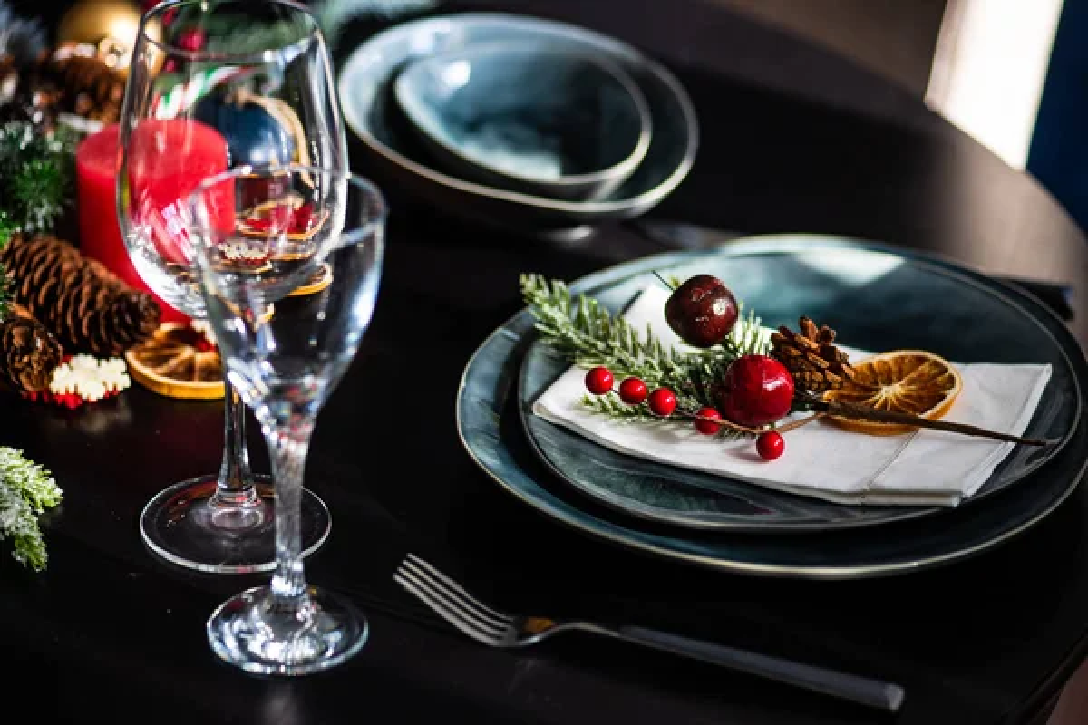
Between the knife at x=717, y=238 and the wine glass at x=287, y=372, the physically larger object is the knife.
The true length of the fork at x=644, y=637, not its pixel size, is 19.1 centimeters.
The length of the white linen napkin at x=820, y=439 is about 19.3 centimeters.
